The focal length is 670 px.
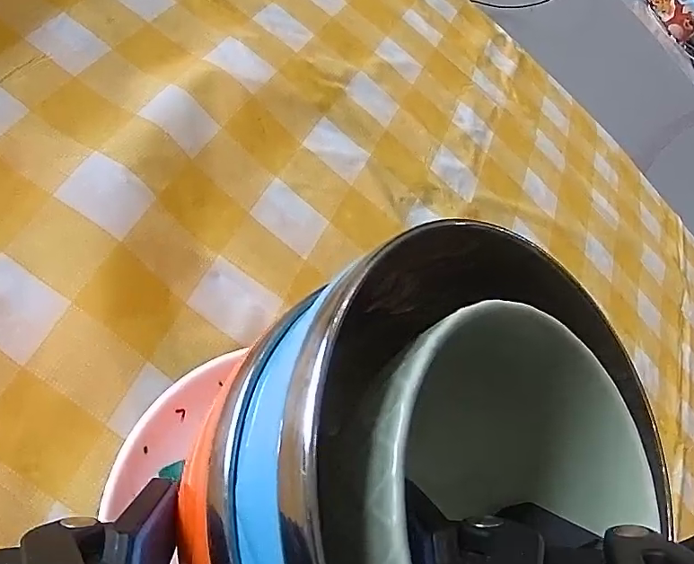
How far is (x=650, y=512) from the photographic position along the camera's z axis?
0.483ft

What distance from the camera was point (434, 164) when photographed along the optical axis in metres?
0.347

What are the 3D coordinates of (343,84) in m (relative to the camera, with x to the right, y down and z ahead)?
(-0.001, -0.101, 0.332)

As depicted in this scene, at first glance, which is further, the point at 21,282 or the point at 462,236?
the point at 21,282

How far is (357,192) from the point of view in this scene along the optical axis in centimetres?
30.0

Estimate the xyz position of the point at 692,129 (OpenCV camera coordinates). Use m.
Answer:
(0.817, -0.368, 1.404)

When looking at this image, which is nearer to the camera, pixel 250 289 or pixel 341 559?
pixel 341 559

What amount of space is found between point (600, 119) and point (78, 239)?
4.865 ft

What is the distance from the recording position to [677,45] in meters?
1.382

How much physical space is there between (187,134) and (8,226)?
8.5 cm

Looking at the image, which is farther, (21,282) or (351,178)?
(351,178)

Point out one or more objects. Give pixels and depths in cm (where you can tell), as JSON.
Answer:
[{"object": "white patterned plate", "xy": [150, 445], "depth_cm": 17.4}, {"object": "orange bowl", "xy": [197, 543]}, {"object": "pale green bowl", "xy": [519, 418], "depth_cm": 16.3}, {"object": "blue band", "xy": [262, 453]}, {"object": "steel bowl", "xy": [463, 275], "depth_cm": 15.6}]

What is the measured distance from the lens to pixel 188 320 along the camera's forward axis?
0.218 meters

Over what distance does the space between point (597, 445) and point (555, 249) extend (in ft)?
0.794

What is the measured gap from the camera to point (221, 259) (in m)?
0.238

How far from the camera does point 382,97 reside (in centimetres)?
34.6

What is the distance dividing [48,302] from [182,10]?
6.53 inches

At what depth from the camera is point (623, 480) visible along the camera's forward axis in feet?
0.503
